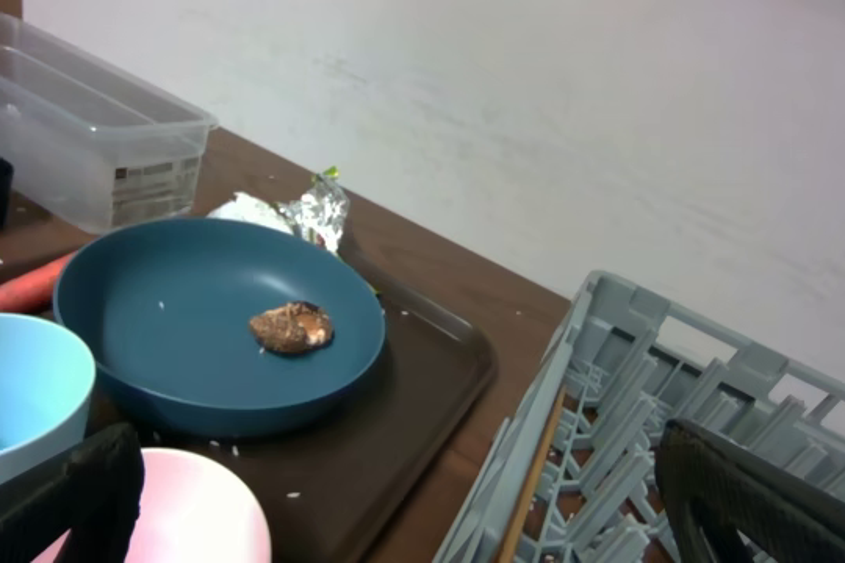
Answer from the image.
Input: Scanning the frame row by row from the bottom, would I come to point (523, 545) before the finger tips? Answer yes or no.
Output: Yes
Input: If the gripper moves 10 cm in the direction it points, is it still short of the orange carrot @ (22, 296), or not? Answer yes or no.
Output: Yes
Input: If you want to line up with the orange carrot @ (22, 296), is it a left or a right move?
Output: Left
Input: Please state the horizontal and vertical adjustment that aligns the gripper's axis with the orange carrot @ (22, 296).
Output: 23.6 cm left, then 6.9 cm down
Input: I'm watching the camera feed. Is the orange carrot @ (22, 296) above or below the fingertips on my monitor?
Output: Above
